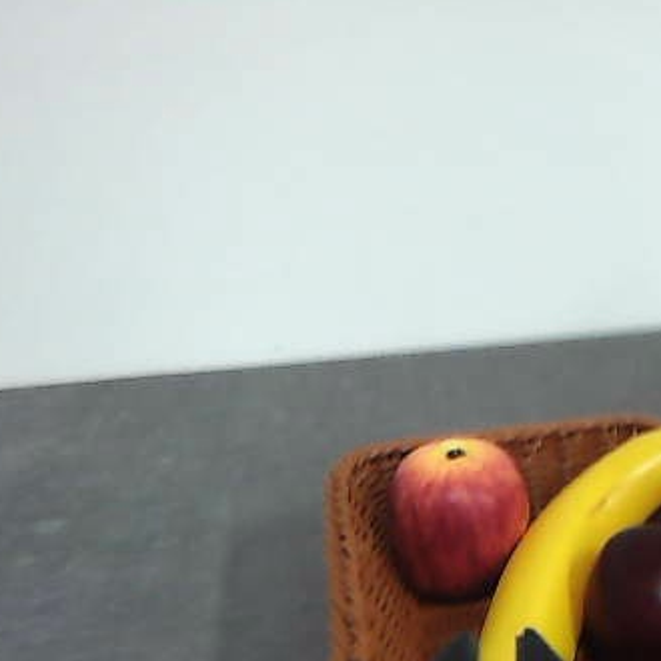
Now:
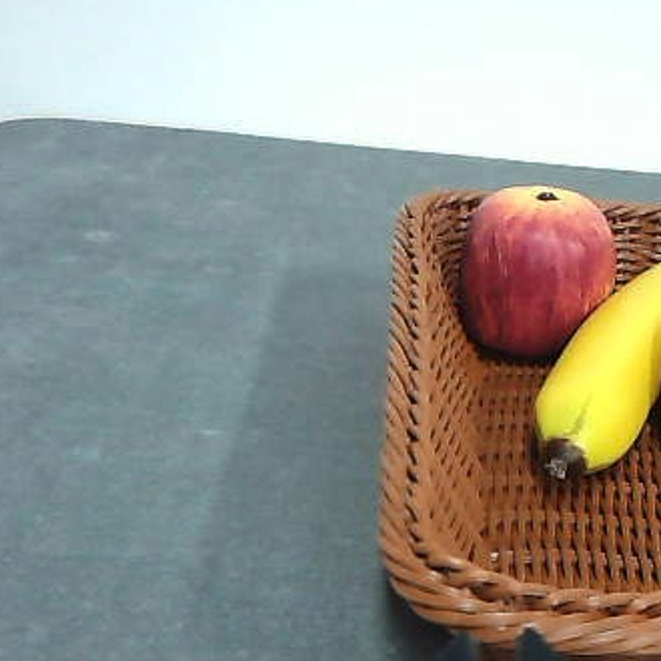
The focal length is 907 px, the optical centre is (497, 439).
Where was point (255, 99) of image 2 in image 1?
[178, 341]
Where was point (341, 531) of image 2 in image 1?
out of view
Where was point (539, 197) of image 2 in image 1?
[449, 455]
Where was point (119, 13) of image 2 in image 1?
[39, 290]
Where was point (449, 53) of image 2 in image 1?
[352, 271]
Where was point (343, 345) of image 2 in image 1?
[292, 607]
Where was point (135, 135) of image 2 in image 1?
[69, 396]
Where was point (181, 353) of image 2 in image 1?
[142, 651]
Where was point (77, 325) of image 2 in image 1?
[41, 639]
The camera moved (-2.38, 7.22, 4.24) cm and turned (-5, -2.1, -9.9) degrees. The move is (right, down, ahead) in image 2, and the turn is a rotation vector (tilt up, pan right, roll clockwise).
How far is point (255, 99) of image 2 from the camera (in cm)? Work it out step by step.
Same point in image 1: (178, 341)
Lens distortion: small
Corrected for the turn = (178, 341) rotated by (5, 2.1, 9.9) degrees = (238, 211)
Parallax in y = 211 - 99 = 112 px
Pixels from centre = 211 - 439 = -228 px
Depth = (focal length * move down - pixels from centre * move ahead) / parallax = (907 * 7.22 - (-228) * 4.24) / 112 = (6548.54 - (-966.72)) / 112 = 7515.26 / 112 = 67.1 cm
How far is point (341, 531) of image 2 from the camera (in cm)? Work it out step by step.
Same point in image 1: out of view, so can't triangulate
Depth by eye ~ 31.9 cm
